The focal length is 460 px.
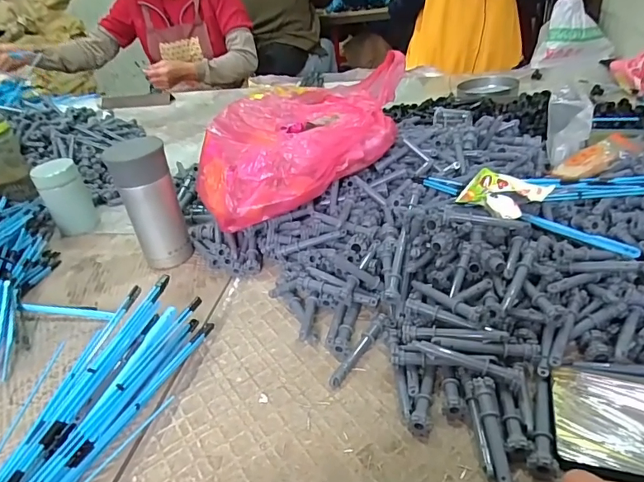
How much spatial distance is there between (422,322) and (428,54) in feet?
5.353

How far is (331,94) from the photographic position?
30.06 inches

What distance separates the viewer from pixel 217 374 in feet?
1.564

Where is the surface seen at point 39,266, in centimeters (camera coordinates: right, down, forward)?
(-40.0, 3.7, 64.8)

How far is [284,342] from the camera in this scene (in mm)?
502

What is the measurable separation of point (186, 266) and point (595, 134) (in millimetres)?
621

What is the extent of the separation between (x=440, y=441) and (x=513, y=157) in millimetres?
426

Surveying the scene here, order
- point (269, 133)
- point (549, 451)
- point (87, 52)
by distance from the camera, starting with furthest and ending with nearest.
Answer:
point (87, 52)
point (269, 133)
point (549, 451)

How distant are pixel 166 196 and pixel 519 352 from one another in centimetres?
46.2

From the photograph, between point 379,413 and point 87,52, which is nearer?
point 379,413

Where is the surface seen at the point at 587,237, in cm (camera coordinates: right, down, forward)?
(29.0, -0.4, 50.1)

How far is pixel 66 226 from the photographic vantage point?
746 mm

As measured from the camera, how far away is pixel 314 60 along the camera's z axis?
1985 mm

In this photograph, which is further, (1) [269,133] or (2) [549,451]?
(1) [269,133]

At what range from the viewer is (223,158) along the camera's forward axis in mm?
605

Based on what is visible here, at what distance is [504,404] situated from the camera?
1.286 ft

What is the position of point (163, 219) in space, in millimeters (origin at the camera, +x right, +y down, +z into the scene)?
(-212, -28, 614)

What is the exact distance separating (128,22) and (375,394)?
1.515m

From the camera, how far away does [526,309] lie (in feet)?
1.478

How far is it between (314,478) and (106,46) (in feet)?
5.316

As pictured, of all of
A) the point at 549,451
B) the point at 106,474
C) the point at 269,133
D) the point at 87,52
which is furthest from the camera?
the point at 87,52

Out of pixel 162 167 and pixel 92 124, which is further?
pixel 92 124

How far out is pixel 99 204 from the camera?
82.2cm
